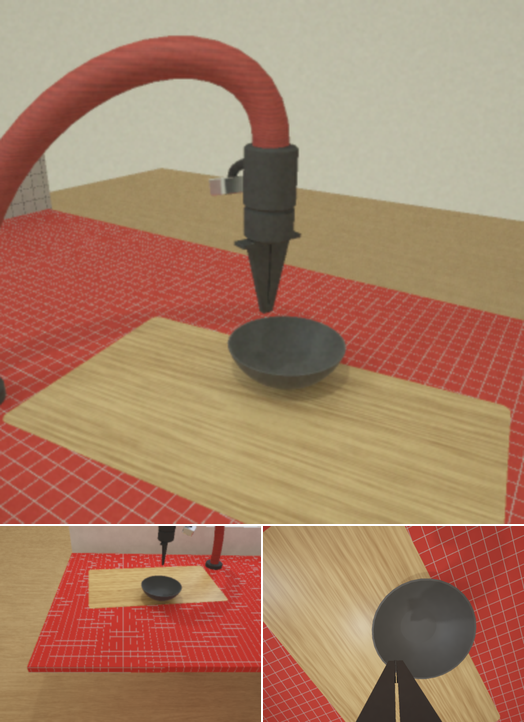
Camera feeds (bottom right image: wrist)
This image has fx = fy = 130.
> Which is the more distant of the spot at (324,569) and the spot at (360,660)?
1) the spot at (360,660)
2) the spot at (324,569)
1
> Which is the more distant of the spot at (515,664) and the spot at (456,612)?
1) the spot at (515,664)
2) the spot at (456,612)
1
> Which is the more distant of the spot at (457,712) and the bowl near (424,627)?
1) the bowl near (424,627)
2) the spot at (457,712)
2
